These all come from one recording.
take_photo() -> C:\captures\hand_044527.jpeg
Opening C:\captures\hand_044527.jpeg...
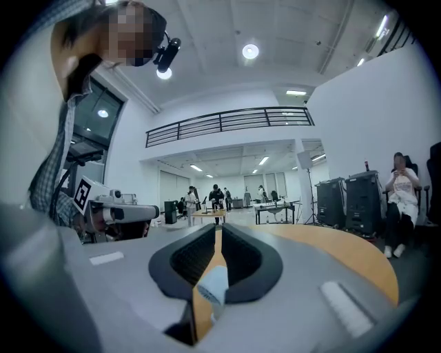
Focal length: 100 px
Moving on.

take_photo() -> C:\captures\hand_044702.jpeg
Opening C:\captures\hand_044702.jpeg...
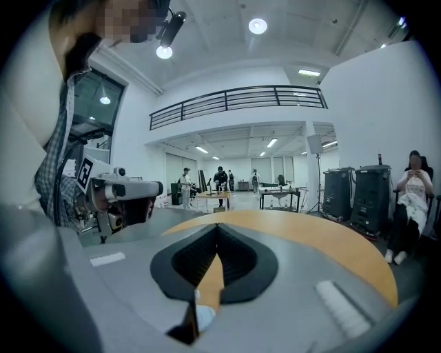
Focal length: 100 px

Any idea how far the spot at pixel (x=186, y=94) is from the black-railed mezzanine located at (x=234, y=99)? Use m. roughly 1.62 meters
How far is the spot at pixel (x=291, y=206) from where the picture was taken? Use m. I'd estimate 2.31 meters.
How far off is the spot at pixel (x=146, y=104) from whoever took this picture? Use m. It's about 2.80 meters away.
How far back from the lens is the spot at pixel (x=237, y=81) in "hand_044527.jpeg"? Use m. Approximately 2.71 meters.
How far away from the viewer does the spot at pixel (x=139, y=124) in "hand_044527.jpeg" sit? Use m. It's 2.87 meters away.
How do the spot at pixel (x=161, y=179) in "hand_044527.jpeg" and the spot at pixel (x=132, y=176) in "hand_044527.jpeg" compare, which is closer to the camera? the spot at pixel (x=132, y=176) in "hand_044527.jpeg"
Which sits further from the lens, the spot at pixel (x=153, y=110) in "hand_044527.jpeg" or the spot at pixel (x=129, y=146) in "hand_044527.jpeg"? The spot at pixel (x=153, y=110) in "hand_044527.jpeg", it's more distant.
